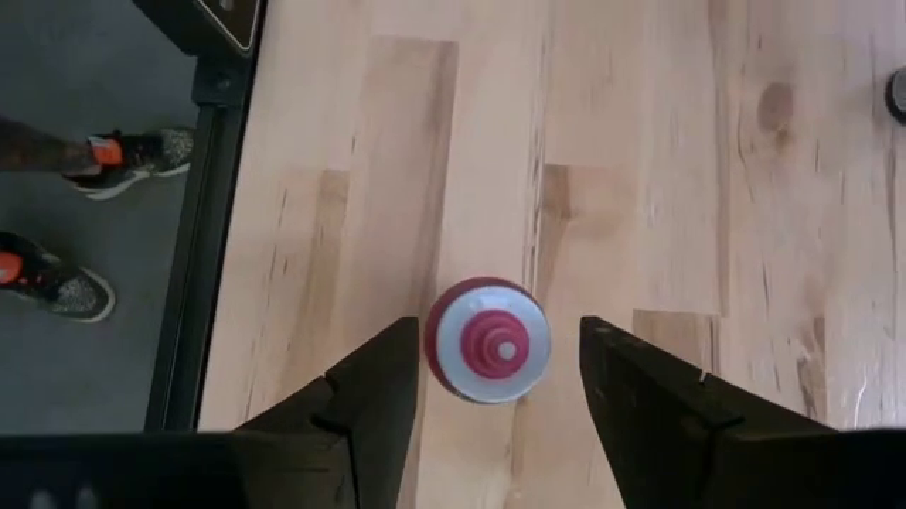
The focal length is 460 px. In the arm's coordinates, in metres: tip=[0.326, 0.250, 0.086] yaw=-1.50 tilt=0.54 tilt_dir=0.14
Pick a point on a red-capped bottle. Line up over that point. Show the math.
Red-capped bottle: at (487, 340)
Spot straight below the gripper: (503, 333)
Offset right in the image: about -0.003 m
Offset up in the image: about -0.002 m
Image right, in the arm's axes = (cos(yaw), sin(yaw)) = (cos(-1.50), sin(-1.50)) = (0.071, -0.997)
Image up, in the arm's axes = (-sin(yaw), cos(yaw)) = (0.997, 0.071)
Move = offset right * image right + offset up * image up = -0.003 * (0.071, -0.997) + (-0.002) * (0.997, 0.071) = (-0.002, 0.003) m
Target = tip + move = (0.326, 0.250) + (-0.002, 0.003) = (0.324, 0.253) m
Length of the move = sqrt((-0.002)^2 + 0.003^2) = 0.004 m
Lined up before moving (within 0.02 m)? 0.004 < 0.02, so yes
